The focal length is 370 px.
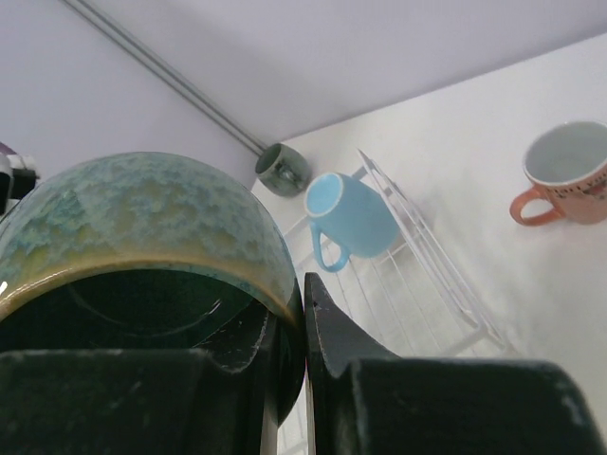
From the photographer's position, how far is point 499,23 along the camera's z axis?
496 millimetres

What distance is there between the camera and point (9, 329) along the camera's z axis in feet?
0.37

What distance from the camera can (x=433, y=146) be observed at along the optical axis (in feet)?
1.83

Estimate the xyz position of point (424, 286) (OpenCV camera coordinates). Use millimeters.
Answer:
(146, 67, 447)

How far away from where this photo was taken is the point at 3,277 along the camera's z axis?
8.4 cm

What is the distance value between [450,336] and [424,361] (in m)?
0.40

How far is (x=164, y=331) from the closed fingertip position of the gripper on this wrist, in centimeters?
6.0

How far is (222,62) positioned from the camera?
0.77m

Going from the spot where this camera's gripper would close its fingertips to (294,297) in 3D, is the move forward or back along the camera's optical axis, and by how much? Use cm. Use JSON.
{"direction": "back", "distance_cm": 3.9}

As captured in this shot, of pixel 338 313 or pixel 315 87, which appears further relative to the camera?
pixel 315 87

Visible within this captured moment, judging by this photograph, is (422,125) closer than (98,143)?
Yes

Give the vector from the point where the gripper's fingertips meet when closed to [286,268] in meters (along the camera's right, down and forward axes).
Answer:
(-0.001, -0.008, -0.034)

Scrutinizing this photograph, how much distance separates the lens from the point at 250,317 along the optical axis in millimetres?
98

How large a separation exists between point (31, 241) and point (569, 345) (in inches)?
15.21

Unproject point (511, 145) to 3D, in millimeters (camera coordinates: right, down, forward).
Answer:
(262, -107, 463)

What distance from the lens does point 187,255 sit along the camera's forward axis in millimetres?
88

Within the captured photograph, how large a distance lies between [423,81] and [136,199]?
25.03 inches

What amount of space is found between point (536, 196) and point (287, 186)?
47.0 cm

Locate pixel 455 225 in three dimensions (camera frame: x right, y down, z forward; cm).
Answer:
(19.0, -0.7, 46.1)

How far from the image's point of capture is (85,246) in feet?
0.28

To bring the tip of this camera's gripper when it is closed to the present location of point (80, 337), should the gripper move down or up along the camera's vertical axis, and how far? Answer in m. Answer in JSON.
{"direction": "down", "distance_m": 0.020}

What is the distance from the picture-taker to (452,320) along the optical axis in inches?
15.79

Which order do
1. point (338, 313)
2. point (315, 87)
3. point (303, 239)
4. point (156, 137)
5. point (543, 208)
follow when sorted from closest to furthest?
point (338, 313), point (543, 208), point (303, 239), point (315, 87), point (156, 137)

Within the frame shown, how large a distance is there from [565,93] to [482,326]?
1.135 ft

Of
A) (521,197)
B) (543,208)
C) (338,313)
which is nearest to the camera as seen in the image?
(338,313)

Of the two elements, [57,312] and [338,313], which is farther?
[57,312]

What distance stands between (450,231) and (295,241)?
298mm
